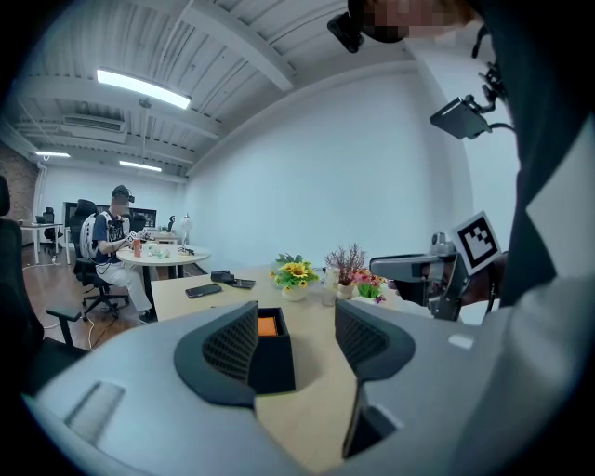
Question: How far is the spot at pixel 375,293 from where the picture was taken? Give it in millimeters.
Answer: 514 millimeters.

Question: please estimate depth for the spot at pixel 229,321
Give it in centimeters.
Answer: 5.7 centimeters.

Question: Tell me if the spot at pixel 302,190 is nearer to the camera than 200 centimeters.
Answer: Yes.

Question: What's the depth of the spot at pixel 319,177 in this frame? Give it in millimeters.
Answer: 1154 millimeters.

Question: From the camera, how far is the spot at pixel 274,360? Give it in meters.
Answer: 0.239 meters.

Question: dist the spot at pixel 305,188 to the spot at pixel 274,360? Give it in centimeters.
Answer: 122.2 centimeters.

